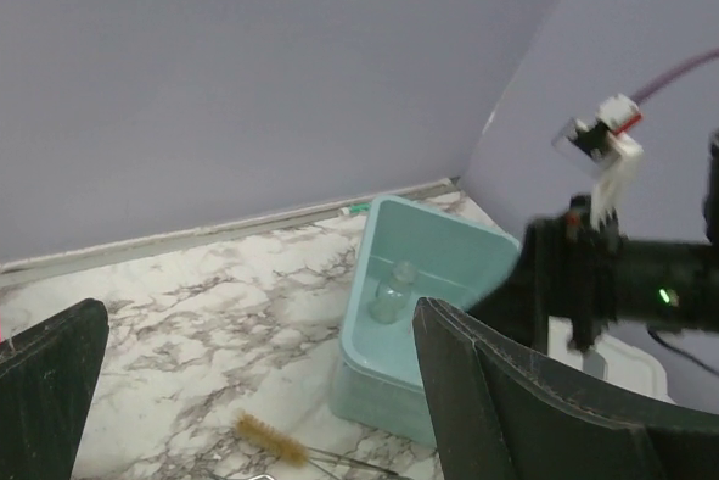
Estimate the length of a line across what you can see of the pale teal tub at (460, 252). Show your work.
Physical span ~ 29.6 cm
Edge pixels: (380, 427), (449, 214)
Span in pixels = sqrt((449 - 380)**2 + (427 - 214)**2) = 224 px
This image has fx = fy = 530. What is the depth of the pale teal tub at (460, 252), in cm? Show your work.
Distance = focal length * physical span / span in pixels = 530 * 29.6 / 224 = 70.0 cm
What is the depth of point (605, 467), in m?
0.06
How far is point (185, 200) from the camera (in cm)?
76.6
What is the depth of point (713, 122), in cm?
68.2
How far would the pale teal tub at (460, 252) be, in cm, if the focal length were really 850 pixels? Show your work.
Distance = focal length * physical span / span in pixels = 850 * 29.6 / 224 = 112.3 cm
